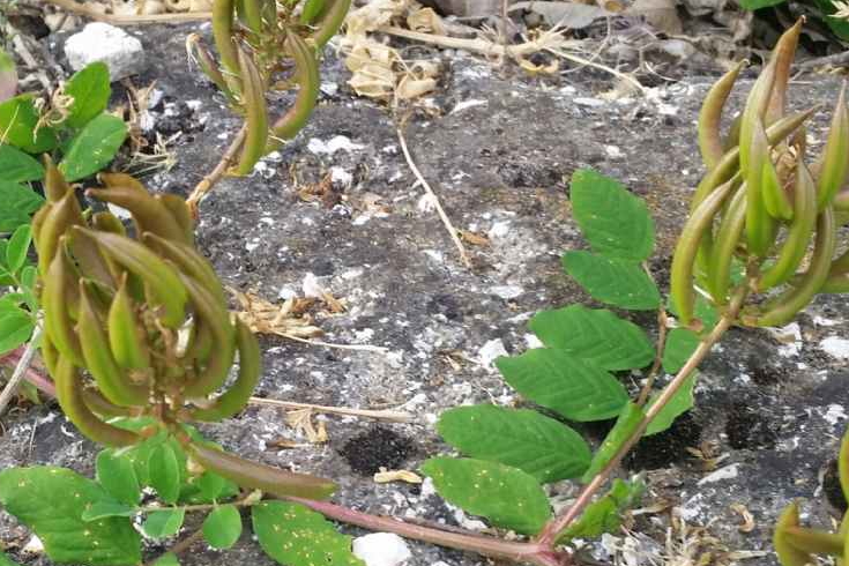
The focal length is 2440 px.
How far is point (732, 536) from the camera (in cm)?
43.2
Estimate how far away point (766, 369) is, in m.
0.474
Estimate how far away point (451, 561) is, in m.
0.428
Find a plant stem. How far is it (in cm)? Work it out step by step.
Position in the image: (645, 421)
Edges: (544, 548), (746, 289)
Size in the image = sqrt((746 - 544)^2 + (548 - 289)^2) = 328 px
True size ≈ 5.6 cm
Distance = focal length * true size / size in the image = 2440 * 5.6 / 328 = 41.7 cm
